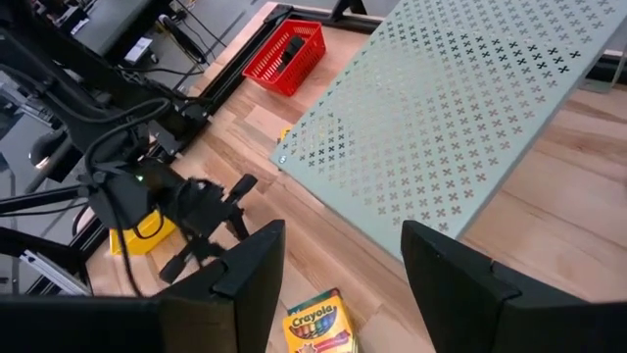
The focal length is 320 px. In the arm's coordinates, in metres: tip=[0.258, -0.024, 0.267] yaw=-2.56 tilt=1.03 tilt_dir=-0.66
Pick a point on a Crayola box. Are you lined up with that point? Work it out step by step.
Crayola box: pixel (316, 324)
Spot straight below the gripper: (430, 309)
Gap right in the image ≈ -0.140 m
Gap up in the image ≈ 0.016 m (measured parallel to the ground, though from here the point appears below the landing spot)
Image right, in the arm's axes = (cos(yaw), sin(yaw)) = (cos(-2.56), sin(-2.56)) = (-0.836, -0.549)
Image up, in the arm's axes = (-sin(yaw), cos(yaw)) = (0.549, -0.836)
Move = gap right · image right + gap up · image up = -0.140 · (-0.836, -0.549) + 0.016 · (0.549, -0.836) = (0.126, 0.063) m
Goal = tip + move = (0.258, -0.024) + (0.126, 0.063) = (0.384, 0.039) m
Distance to move = √(0.126² + 0.063²) = 0.141 m
Lined up (within 0.02 m)? 0.141 ≥ 0.02, so no
